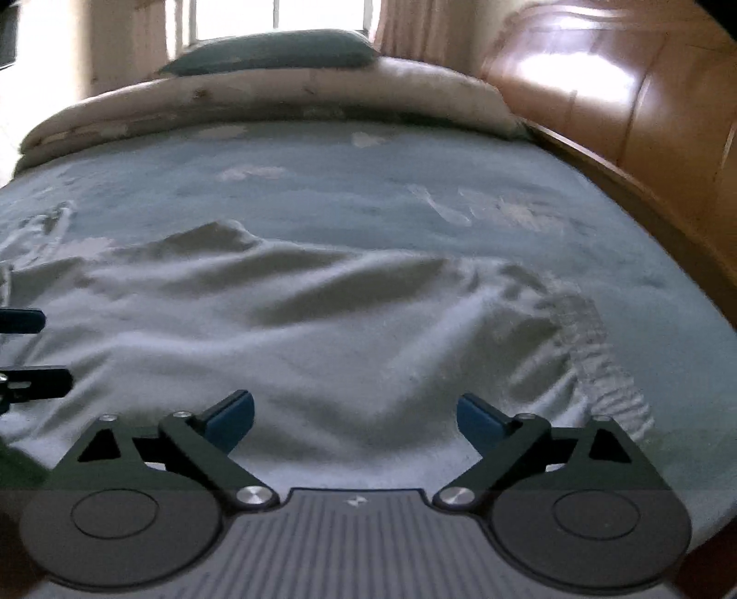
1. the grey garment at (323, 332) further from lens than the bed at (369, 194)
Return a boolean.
False
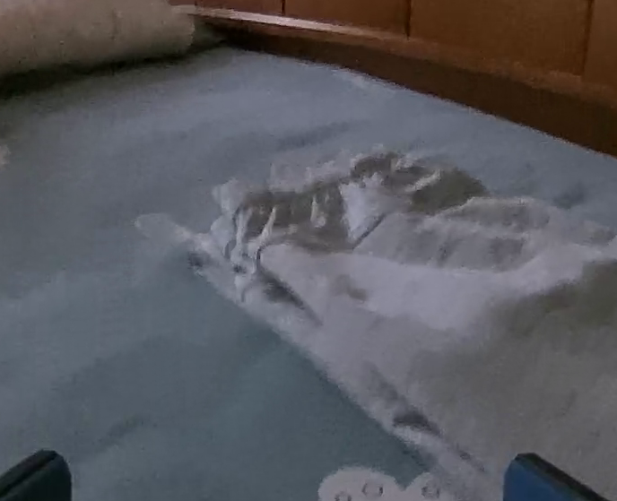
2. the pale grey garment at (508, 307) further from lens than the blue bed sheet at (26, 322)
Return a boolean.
False
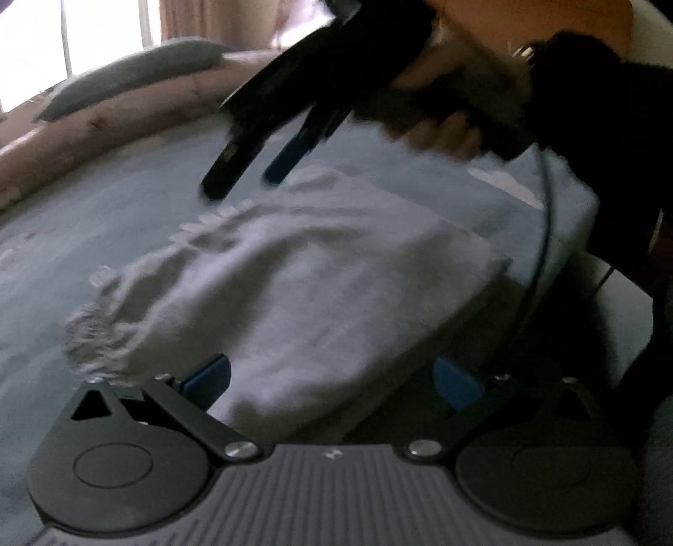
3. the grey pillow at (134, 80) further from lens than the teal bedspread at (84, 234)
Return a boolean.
True
